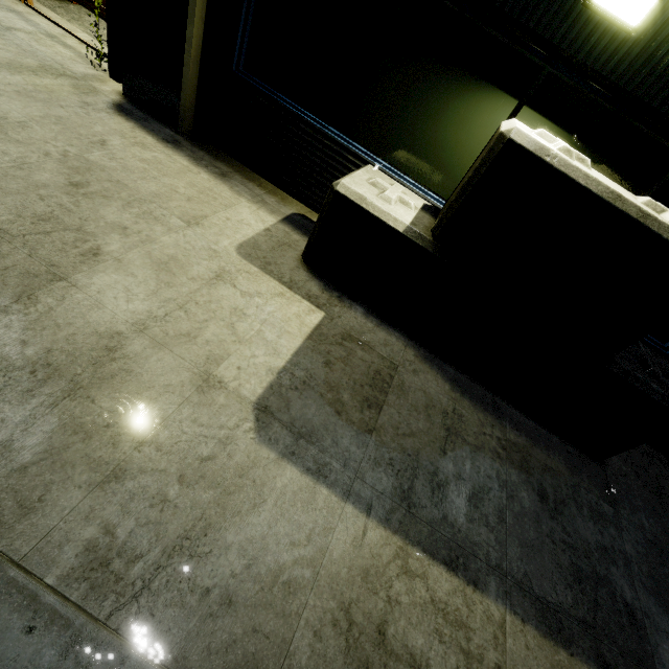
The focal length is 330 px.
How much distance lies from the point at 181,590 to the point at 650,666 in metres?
3.23

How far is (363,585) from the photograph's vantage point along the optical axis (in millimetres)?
1930

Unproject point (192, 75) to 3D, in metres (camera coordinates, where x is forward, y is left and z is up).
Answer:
(4.10, 1.74, 3.17)

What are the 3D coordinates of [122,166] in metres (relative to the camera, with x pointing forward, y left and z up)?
(3.50, 2.21, 1.75)

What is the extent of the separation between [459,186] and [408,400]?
1976 mm

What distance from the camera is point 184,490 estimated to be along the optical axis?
1868mm

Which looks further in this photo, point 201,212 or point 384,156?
point 384,156

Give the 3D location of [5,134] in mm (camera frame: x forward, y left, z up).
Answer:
(3090, 3037, 1849)

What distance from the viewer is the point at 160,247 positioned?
298cm

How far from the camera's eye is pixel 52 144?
327 cm

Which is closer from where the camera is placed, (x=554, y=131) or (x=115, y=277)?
(x=115, y=277)

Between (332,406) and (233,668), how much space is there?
5.06 ft

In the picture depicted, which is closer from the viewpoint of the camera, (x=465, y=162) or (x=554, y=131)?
(x=554, y=131)

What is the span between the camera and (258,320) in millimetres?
2904

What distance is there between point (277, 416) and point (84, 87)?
16.2 feet

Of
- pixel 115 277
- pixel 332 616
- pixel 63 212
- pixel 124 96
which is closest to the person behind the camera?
pixel 332 616

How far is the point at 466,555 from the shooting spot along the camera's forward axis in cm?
231

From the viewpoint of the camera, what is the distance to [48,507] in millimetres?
1596

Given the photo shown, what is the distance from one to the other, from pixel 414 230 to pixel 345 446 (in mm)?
1988

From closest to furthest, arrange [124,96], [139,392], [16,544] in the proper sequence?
[16,544] → [139,392] → [124,96]

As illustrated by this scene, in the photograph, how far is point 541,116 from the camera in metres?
3.25

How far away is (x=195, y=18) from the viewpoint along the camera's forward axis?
3.70 metres

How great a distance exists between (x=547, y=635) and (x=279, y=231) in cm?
415
